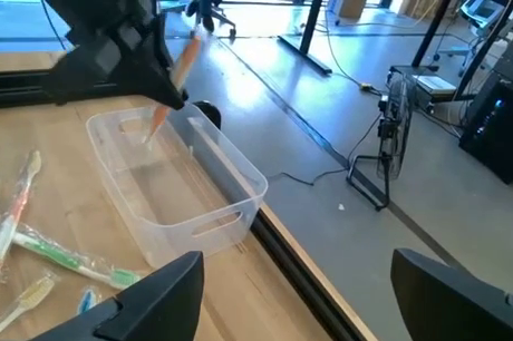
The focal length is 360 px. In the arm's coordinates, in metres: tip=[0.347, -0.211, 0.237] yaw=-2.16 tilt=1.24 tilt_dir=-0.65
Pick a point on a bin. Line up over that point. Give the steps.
Bin: pixel (174, 183)
Going straight down, the gripper lands: below the image
Offset right in the image ~ -0.100 m
Offset up in the image ~ 0.312 m
Image right, in the arm's axes = (cos(yaw), sin(yaw)) = (cos(-2.16), sin(-2.16)) = (-0.556, -0.831)
Image up, in the arm's axes = (-sin(yaw), cos(yaw)) = (0.831, -0.556)
Move = offset right * image right + offset up * image up = -0.100 * (-0.556, -0.831) + 0.312 * (0.831, -0.556) = (0.315, -0.090) m
New position = tip + move = (0.347, -0.211) + (0.315, -0.090) = (0.662, -0.301) m
Distance to move = sqrt(0.315**2 + (-0.090)**2) = 0.328 m
Lined up already (within 0.02 m)? 0.328 >= 0.02, so no
